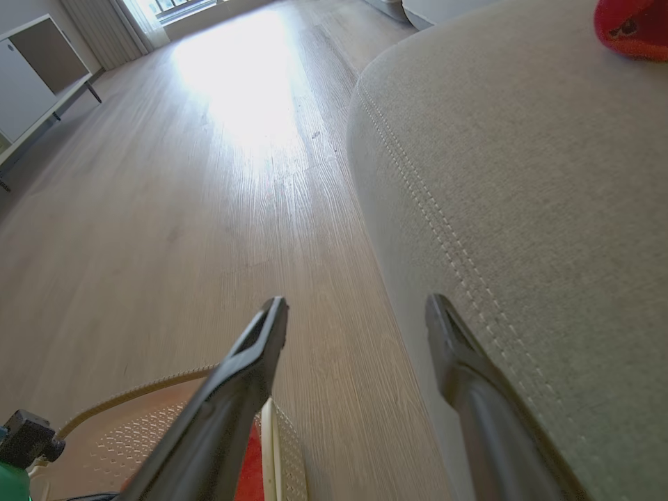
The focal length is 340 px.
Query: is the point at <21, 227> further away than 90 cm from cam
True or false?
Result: true
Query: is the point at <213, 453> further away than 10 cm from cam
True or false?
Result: false
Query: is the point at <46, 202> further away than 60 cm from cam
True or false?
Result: true
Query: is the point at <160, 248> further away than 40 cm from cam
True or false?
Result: true
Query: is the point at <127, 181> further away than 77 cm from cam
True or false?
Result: true
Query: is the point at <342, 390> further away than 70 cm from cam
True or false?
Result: false
